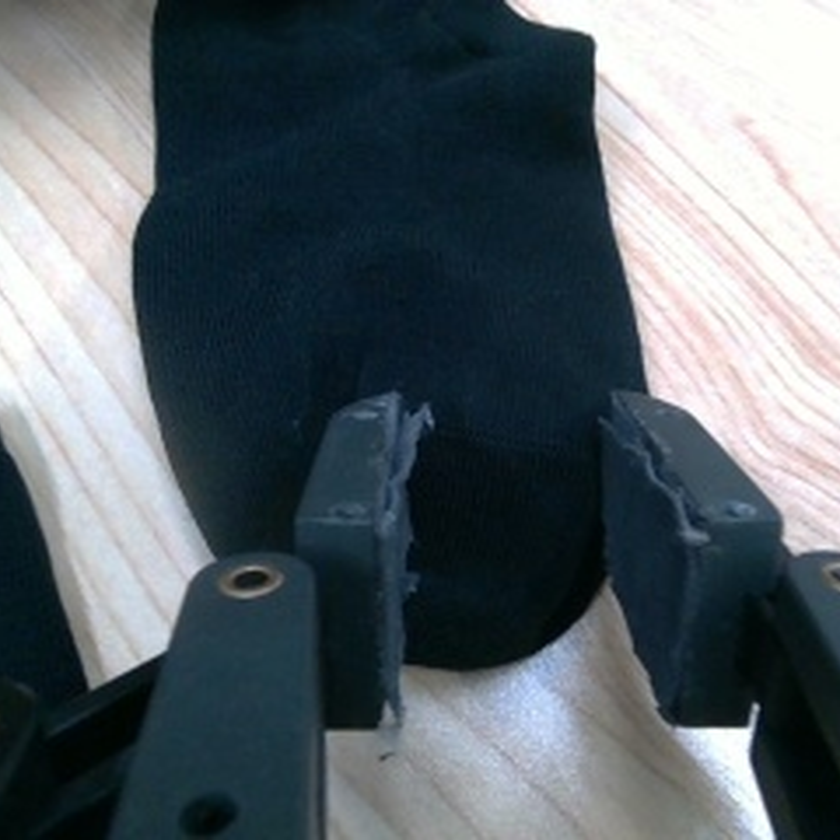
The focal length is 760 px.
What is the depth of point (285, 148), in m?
0.133
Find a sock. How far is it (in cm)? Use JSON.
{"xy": [376, 239], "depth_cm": 11.6}
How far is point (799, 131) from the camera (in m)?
0.146
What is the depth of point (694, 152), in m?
0.145
